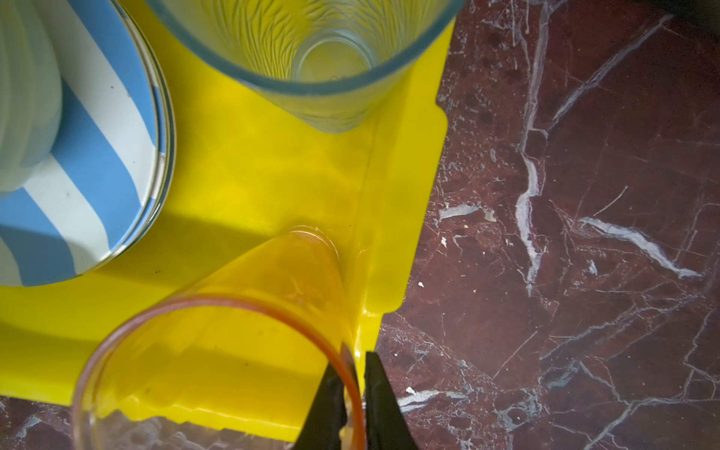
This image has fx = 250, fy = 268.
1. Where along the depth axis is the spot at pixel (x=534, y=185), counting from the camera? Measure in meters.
About 0.211 meters.
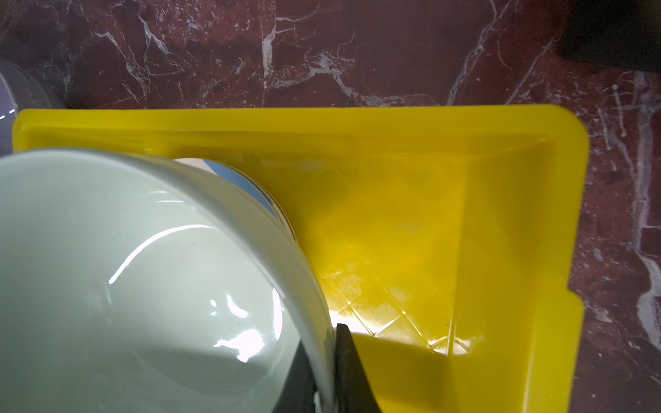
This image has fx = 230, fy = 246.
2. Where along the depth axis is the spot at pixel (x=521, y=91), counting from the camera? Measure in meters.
About 0.186 meters.
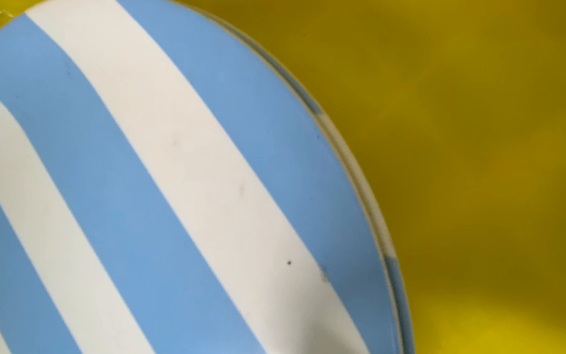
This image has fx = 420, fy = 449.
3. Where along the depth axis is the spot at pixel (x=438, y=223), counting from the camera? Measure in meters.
About 0.127 meters.
